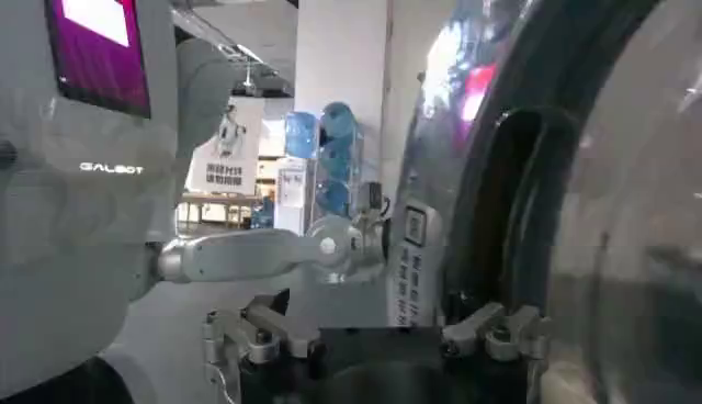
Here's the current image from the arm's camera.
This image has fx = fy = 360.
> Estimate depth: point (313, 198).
377.1 cm
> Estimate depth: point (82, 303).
30.2 cm
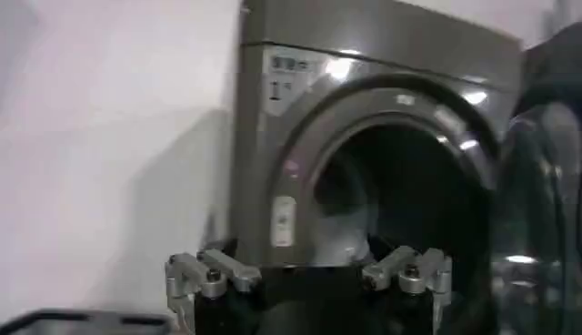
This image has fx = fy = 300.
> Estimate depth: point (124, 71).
111.1 cm
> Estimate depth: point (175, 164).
112.7 cm
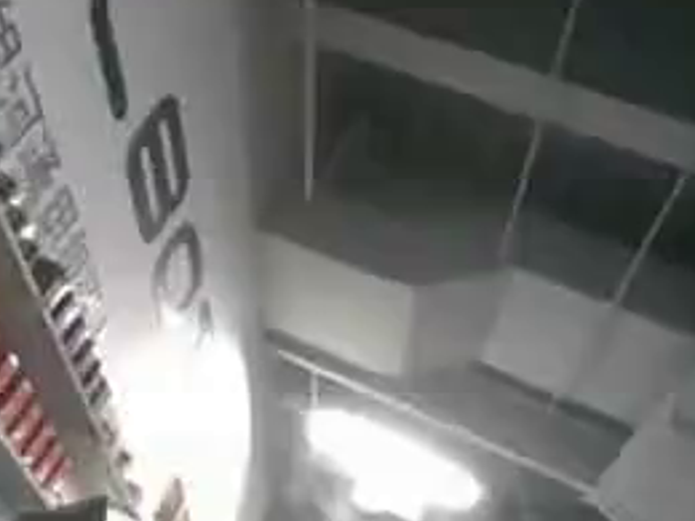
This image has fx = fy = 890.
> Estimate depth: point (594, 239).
496.7 cm
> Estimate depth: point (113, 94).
305.4 cm
